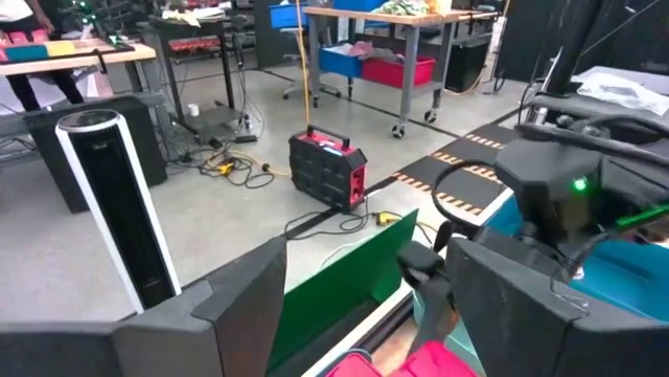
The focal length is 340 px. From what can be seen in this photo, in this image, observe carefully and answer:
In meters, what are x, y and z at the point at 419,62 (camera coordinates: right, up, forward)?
(0.750, 1.179, 3.081)

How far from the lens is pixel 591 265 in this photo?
585mm

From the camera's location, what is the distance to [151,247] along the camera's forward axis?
44.78 inches

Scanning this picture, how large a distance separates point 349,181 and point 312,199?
39.4cm

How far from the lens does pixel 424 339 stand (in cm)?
28.3

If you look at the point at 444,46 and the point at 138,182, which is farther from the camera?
the point at 444,46

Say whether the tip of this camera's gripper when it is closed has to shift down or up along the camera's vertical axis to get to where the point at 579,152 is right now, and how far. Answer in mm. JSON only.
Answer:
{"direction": "up", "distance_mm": 47}

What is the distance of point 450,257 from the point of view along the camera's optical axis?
0.349 ft

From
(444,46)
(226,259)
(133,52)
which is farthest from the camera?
(444,46)

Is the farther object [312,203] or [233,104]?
[233,104]

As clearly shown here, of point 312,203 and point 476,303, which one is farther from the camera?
point 312,203

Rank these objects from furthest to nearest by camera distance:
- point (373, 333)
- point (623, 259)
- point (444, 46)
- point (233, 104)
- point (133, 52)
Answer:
point (233, 104), point (444, 46), point (133, 52), point (623, 259), point (373, 333)

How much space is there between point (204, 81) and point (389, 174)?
314.0cm

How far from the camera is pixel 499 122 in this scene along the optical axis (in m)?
3.575

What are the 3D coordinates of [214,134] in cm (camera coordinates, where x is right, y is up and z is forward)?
(-113.9, 53.0, 314.1)

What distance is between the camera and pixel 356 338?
0.450 metres

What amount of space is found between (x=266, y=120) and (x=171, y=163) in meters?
1.135

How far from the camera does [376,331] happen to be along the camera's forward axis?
1.516 ft

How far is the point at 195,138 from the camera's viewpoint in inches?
119.84

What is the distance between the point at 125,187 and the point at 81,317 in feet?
2.981

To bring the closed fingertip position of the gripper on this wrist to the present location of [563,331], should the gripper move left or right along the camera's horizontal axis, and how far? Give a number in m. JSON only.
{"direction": "right", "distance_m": 0.030}

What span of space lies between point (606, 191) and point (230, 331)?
0.944 feet

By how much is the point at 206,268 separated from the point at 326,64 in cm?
266.2

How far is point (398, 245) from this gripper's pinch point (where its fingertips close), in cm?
89.1

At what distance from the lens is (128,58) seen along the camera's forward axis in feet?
6.992

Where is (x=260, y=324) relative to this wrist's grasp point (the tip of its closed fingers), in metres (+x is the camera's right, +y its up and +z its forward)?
(-0.029, -0.013, -0.028)

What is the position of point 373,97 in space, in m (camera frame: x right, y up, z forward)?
(0.447, 1.156, 4.179)
